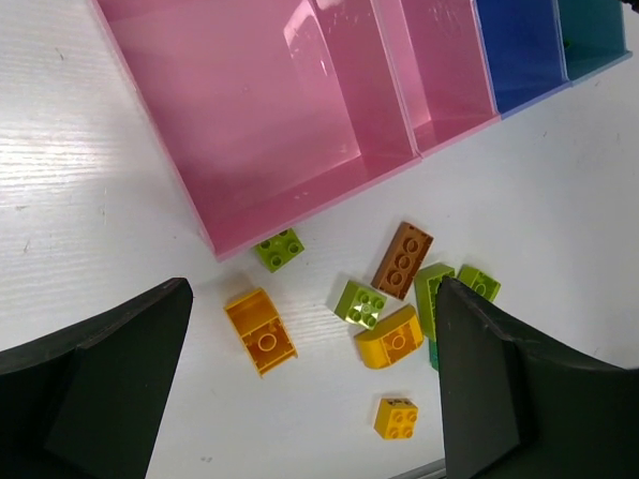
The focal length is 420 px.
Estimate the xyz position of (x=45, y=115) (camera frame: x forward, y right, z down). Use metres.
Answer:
(0.252, -0.167, -0.076)

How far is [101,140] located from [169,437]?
0.740 ft

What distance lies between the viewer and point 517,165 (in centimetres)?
41.9

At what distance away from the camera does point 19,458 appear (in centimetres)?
7.2

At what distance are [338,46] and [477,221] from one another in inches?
8.44

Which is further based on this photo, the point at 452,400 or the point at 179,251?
the point at 179,251

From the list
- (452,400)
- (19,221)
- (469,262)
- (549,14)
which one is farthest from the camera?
(469,262)

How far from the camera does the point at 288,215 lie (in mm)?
260

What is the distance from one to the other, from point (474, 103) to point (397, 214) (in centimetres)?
10.8

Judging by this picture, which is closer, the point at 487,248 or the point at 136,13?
the point at 136,13

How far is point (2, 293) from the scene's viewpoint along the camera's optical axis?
0.850 feet

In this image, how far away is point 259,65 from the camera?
11.67 inches

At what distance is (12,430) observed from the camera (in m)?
0.069

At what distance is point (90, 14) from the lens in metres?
0.253

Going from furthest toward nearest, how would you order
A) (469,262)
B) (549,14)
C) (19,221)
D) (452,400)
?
(469,262), (549,14), (19,221), (452,400)

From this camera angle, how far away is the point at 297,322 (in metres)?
0.349

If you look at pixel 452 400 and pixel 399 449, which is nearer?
pixel 452 400

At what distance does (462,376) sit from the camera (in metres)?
0.106

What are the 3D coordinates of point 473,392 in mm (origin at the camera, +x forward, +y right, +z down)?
(97, 36, 36)

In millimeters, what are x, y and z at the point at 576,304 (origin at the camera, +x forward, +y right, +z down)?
(497, 303, 77)

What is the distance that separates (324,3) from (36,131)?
0.205m

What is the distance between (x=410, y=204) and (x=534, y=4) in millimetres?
177

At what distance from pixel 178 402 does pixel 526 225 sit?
1.222ft
